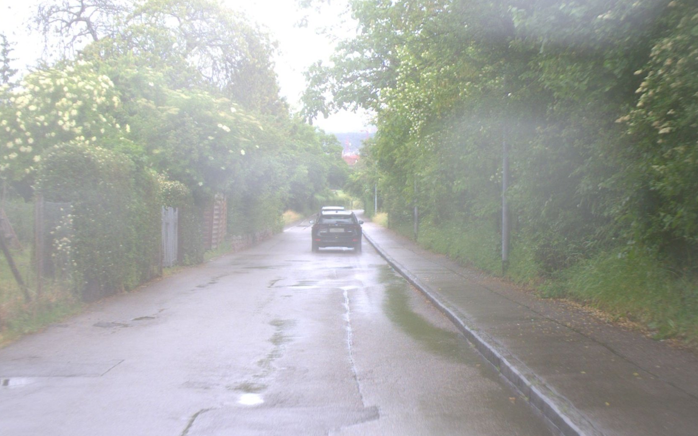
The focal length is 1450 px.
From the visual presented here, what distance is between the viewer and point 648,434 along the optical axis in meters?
8.63

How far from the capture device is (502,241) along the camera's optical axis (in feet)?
107

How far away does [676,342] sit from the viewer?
44.2 ft

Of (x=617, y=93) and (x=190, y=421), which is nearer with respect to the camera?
(x=190, y=421)

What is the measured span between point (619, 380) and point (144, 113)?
3137cm

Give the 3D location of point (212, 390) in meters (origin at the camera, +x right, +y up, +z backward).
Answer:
(-1.12, -1.40, -11.86)

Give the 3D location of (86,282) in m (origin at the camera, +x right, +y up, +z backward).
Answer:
(-3.64, -0.89, -20.09)

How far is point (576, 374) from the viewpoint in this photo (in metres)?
11.5

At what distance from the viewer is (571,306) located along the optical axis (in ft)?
60.9

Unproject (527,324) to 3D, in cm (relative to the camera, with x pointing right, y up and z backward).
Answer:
(199, -119, -1620)

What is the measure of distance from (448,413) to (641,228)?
8983 millimetres

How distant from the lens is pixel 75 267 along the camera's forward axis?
2029cm

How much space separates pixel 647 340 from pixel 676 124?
2.09m

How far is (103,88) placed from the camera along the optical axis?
37346mm

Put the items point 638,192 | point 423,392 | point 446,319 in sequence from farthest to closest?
1. point 446,319
2. point 638,192
3. point 423,392

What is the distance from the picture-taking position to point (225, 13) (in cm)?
5643

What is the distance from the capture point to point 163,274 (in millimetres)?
29151

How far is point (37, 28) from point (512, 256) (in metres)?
30.4

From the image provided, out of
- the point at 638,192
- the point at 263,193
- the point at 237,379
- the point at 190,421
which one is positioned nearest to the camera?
the point at 190,421

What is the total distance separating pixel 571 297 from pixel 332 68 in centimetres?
1348

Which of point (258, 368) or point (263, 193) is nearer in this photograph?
point (258, 368)

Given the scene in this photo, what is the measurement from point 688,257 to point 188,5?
39144 millimetres

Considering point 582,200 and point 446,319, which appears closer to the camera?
point 446,319
